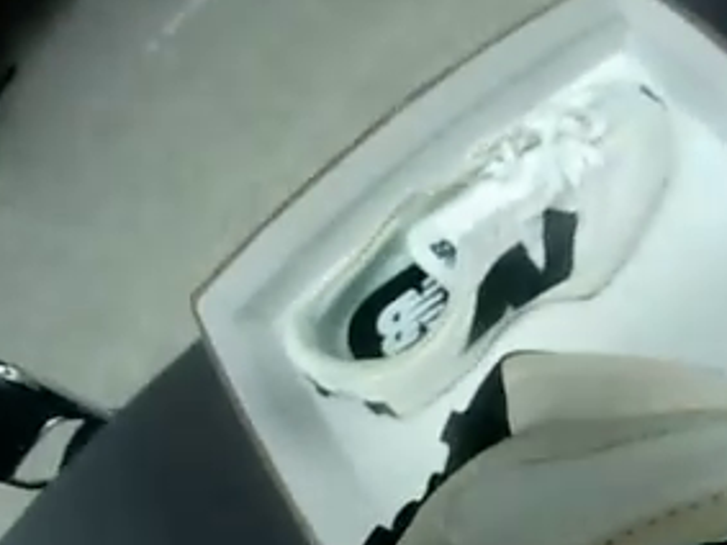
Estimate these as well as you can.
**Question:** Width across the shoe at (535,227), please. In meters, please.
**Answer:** Probably around 0.091 m.

